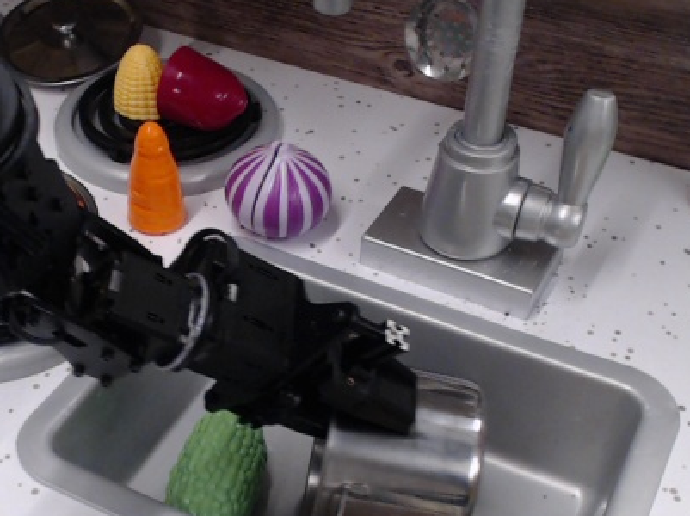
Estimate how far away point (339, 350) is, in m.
0.416
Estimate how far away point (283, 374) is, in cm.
41.5
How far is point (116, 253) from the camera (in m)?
0.390
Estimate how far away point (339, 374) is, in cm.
41.1
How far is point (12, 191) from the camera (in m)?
0.311
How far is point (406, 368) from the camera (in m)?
0.443
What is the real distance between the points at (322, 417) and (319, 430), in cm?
0.6
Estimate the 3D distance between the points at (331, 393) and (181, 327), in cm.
6.8
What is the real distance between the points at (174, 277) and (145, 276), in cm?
1.3
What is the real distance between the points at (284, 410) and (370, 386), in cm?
4.2
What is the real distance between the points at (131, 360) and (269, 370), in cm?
5.6
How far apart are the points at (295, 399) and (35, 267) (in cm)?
14.9
